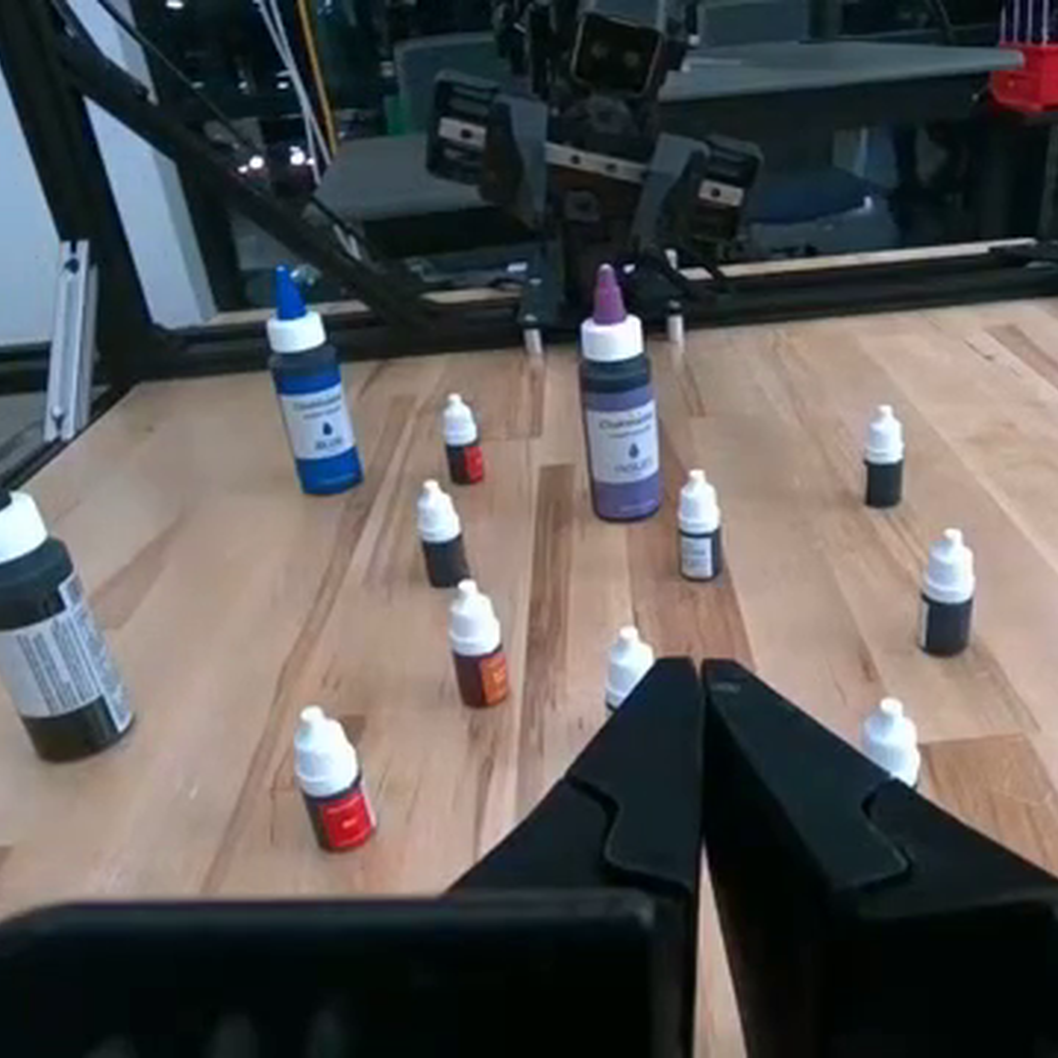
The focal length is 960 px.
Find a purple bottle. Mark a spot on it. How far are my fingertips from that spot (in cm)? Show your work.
Where the fingertips would meet: pixel (705, 693), depth: about 10.9 cm
Purple bottle: pixel (615, 368), depth: about 43.3 cm
Forward = object depth - fingertip depth = 43.3 - 10.9 = 32.4 cm
Right of the fingertips: about -0.9 cm
Down from the fingertips: about -9.2 cm
Distance = sqrt(forward^2 + right^2 + down^2) = sqrt(32.4^2 + (-0.9)^2 + (-9.2)^2) = 33.7 cm
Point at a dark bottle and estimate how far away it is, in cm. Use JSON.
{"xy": [16, 577], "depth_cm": 31.2}
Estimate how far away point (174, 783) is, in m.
0.328
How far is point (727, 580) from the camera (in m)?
0.410
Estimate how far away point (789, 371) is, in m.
0.623
